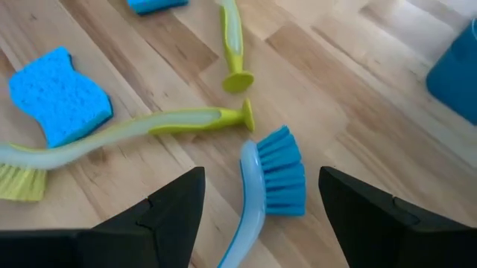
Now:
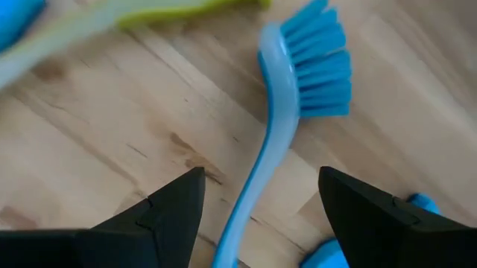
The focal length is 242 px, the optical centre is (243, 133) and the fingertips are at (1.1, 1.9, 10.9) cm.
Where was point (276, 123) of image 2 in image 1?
[247, 214]
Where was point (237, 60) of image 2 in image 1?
[228, 164]
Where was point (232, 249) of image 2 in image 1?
out of view
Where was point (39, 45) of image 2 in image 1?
[98, 139]
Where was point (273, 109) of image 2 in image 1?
[246, 203]
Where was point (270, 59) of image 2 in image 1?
[246, 166]
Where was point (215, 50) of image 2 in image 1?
[214, 156]
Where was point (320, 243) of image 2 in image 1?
out of view
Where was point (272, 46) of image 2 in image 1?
[248, 156]
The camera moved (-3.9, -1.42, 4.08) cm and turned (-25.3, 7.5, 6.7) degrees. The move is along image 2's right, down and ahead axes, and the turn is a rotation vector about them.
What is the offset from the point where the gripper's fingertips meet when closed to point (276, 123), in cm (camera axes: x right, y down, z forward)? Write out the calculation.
Same point in image 1: (247, 214)
Lens distortion: small
Without the rotation = (247, 214) rotated by (25.3, -7.5, -6.7) degrees = (218, 105)
Parallax in x = 218 - 276 = -58 px
Pixels from centre = 218 - 243 = -25 px
Depth = (focal length * move right - pixels from centre * move ahead) / parallax = (242 * (-3.9) - (-25) * 4.08) / (-58) = (-943.8 - (-102)) / (-58) = -841.8 / (-58) = 14.5 cm
Right of the camera = (x - centre x) * depth / focal length = (276 - 243) * 14.5 / 242 = 2.0 cm
Down from the camera = (y - centre y) * depth / focal length = (123 - 133) * 14.5 / 242 = -0.6 cm
From the fingertips = (right, down, depth) - fingertips = (2.0, -0.6, 14.5) - (1.1, 1.9, 10.9) = (0.9, -2.5, 3.6) cm
Would closing now pinch that exact spot? no
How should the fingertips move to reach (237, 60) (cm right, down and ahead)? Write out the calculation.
Same point in image 1: (228, 164)
Lens distortion: small
Without the rotation = (228, 164) rotated by (25.3, -7.5, -6.7) degrees = (191, 58)
Parallax in x = 191 - 237 = -46 px
Pixels from centre = 191 - 243 = -52 px
Depth = (focal length * move right - pixels from centre * move ahead) / parallax = (242 * (-3.9) - (-52) * 4.08) / (-46) = (-943.8 - (-212.16)) / (-46) = -731.64 / (-46) = 15.9 cm
Right of the camera = (x - centre x) * depth / focal length = (237 - 243) * 15.9 / 242 = -0.4 cm
Down from the camera = (y - centre y) * depth / focal length = (60 - 133) * 15.9 / 242 = -4.8 cm
From the fingertips = (right, down, depth) - fingertips = (-0.4, -4.8, 15.9) - (1.1, 1.9, 10.9) = (-1.5, -6.7, 5.0) cm
Would closing now pinch that exact spot? no
